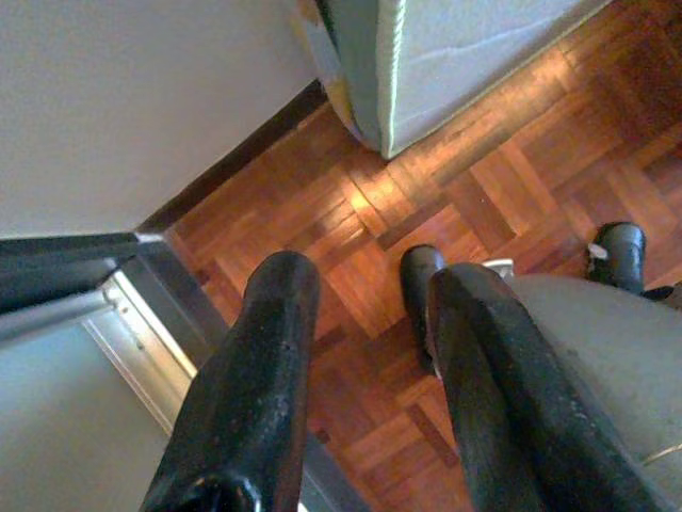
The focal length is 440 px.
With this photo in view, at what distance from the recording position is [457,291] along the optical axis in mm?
86

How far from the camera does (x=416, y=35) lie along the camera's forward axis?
7.61 inches

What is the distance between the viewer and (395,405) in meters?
0.694

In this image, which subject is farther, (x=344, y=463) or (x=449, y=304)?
(x=344, y=463)

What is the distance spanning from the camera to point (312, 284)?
0.095 metres

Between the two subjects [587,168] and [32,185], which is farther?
[587,168]

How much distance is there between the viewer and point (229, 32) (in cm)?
34.7

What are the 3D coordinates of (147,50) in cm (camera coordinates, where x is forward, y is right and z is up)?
(30.6, -13.7, 14.5)

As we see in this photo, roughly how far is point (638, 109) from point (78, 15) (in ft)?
2.254

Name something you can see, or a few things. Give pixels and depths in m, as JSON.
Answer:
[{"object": "dark skirting board", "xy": [229, 161], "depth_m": 0.628}]

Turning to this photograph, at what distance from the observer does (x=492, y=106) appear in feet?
2.066

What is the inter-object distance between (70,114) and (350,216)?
411mm

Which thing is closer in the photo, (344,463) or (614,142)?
(614,142)

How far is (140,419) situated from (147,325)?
129mm

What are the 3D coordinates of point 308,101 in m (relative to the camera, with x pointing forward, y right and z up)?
(0.617, -0.047, 0.219)

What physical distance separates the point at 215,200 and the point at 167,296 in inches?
6.41

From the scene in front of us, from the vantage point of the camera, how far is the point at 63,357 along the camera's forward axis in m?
0.526

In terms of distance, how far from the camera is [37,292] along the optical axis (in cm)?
50.1
